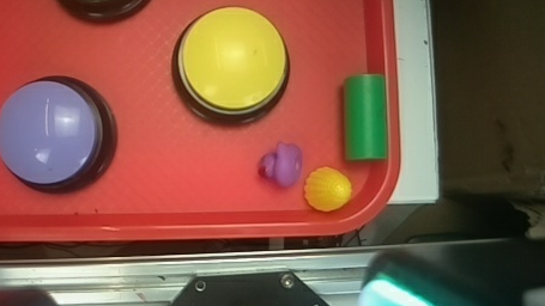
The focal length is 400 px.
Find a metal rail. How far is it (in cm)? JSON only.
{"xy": [153, 268], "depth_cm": 29.1}
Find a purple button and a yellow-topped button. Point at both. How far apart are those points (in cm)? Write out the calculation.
Purple button: pixel (50, 132), depth ~ 26.7 cm
Yellow-topped button: pixel (232, 62), depth ~ 27.1 cm
Difference across the image ~ 13.3 cm
Depth difference = 27.1 - 26.7 = 0.4 cm
Straight-line distance = sqrt(difference across the image**2 + depth difference**2) = sqrt(13.3**2 + 0.4**2) = 13.3 cm
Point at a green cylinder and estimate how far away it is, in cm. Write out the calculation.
Location: (364, 115)
Opposite edges: (364, 74), (367, 160)
Span in pixels = sqrt((367 - 364)**2 + (160 - 74)**2) = 86 px
Real span ~ 6.2 cm
Depth = focal length * real span / span in pixels = 400 * 6.2 / 86 = 28.8 cm
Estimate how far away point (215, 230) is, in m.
0.288
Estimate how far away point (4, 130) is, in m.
0.267
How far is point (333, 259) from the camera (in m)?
0.286
